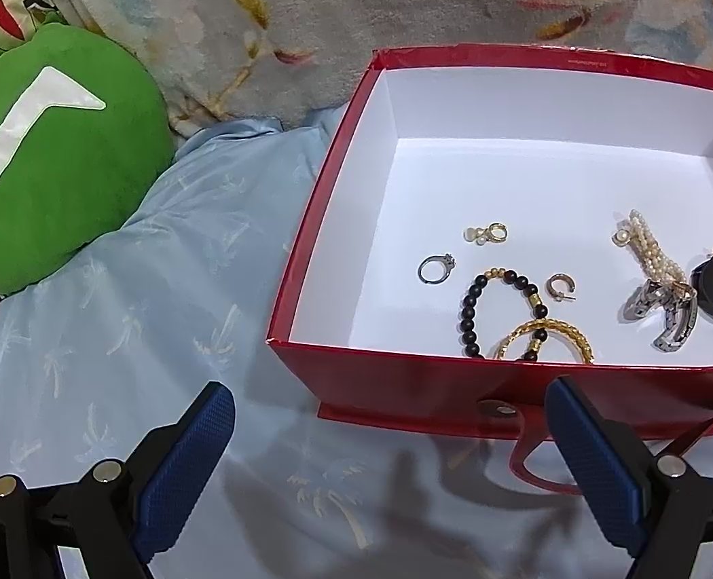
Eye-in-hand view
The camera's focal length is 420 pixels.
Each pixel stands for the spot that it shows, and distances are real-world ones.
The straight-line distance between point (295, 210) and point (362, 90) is 11 centimeters.
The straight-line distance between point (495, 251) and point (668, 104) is 20 centimeters.
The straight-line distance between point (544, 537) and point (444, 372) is 11 centimeters.
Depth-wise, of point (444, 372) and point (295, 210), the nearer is point (444, 372).
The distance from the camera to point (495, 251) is 27 centimeters.
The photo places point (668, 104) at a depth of 24 centimeters.
